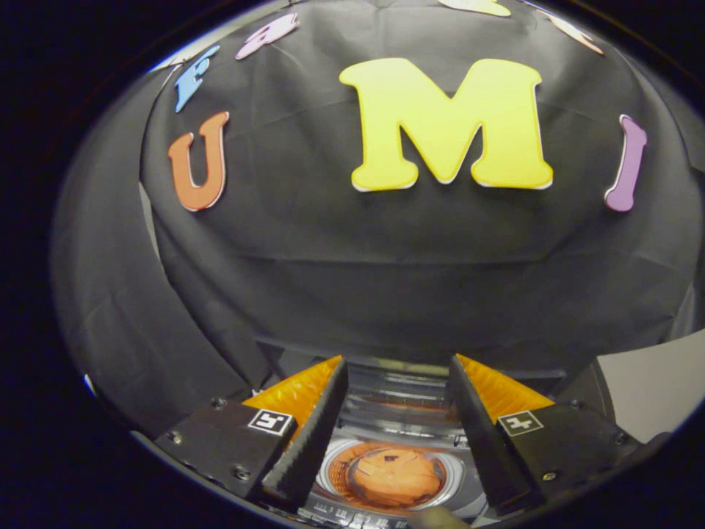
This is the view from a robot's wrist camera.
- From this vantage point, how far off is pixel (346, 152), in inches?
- 15.2 inches, roughly.
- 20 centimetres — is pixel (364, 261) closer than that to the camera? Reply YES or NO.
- NO
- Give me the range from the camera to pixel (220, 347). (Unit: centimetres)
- That's 85.9 centimetres.
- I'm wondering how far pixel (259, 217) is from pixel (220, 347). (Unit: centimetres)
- Approximately 73.4 centimetres.
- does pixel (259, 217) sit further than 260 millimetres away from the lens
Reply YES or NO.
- YES
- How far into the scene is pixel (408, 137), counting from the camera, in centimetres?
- The camera is 33.8 centimetres from pixel (408, 137).
